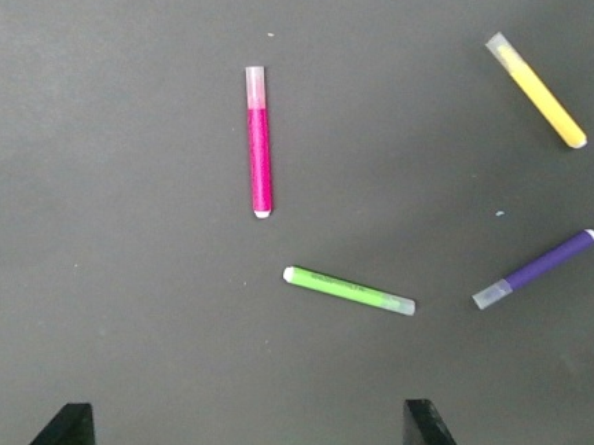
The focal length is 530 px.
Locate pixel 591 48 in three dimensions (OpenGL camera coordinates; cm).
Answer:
(26.4, 15.6, -48.3)

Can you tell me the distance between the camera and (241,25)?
45.5cm

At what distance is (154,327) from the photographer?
51.6 centimetres

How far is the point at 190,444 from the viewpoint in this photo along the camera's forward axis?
552 millimetres

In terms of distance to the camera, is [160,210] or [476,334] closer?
[160,210]

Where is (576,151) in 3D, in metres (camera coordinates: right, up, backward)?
(0.263, 0.066, -0.506)

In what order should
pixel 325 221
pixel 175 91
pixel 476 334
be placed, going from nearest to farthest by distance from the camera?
pixel 175 91 → pixel 325 221 → pixel 476 334

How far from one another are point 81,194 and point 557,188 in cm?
44.6

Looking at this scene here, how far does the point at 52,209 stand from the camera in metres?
0.480

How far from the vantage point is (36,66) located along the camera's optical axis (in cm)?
44.9

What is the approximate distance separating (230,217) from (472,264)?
24.1cm

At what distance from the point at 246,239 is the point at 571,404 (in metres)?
0.397

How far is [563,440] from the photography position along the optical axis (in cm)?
58.8

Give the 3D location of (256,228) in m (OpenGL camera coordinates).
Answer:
(-0.038, -0.006, -0.499)

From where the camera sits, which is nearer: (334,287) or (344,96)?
(344,96)

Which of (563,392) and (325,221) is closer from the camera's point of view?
(325,221)

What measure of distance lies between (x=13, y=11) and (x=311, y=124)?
26.7 cm

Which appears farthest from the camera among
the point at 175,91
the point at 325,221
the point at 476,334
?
the point at 476,334

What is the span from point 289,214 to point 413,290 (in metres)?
0.146

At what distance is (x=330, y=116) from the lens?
1.572 feet

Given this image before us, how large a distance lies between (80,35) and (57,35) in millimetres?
19

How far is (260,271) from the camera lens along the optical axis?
0.510 m

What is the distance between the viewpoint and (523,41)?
47.6 cm
